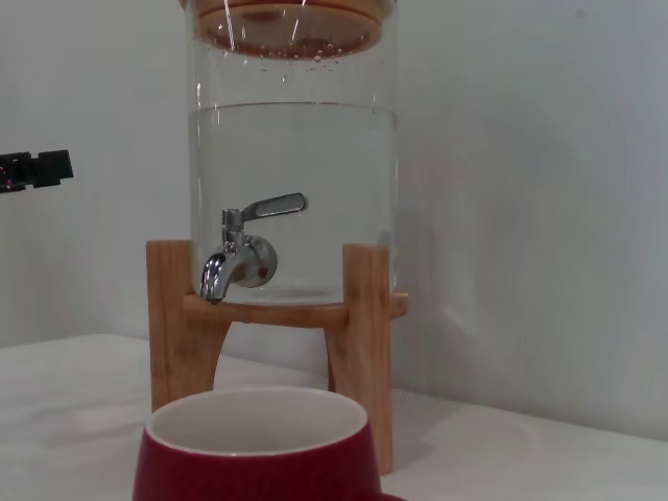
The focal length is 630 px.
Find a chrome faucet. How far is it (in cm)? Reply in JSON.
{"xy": [244, 261], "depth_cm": 38.5}
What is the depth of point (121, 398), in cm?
56.5
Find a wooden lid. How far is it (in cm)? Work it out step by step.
Pixel: (288, 28)
Edge pixels: (195, 29), (381, 29)
Size in the image = 381 - 195 = 186 px
Real size ≈ 12.4 cm
Depth = focal length × real size / size in the image = 630 × 12.4 / 186 = 42.0 cm
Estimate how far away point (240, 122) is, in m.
0.41
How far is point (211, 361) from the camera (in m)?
0.47
